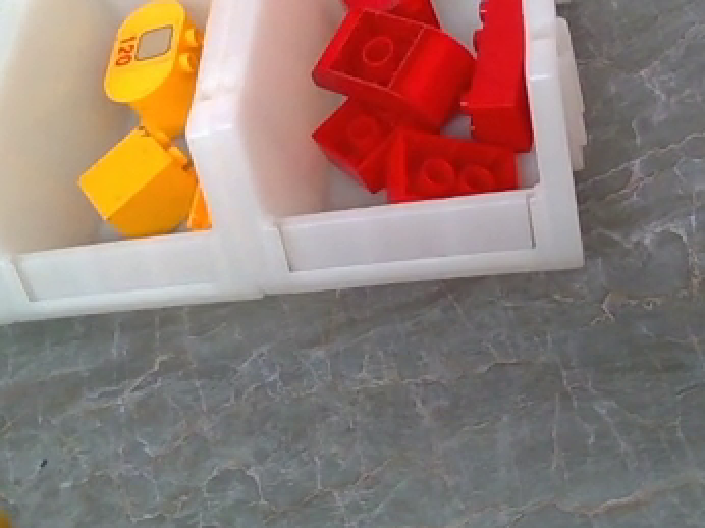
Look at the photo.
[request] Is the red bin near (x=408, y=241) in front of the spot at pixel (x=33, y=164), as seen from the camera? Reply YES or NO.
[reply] YES
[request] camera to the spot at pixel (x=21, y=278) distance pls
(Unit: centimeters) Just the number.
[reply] 33.8
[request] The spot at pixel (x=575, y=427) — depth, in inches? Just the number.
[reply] 10.4
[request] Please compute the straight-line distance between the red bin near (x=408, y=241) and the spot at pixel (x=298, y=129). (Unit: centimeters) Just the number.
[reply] 7.4
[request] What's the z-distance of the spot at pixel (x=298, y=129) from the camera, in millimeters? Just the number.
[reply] 319
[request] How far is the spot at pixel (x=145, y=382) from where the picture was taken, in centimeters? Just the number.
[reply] 34.4
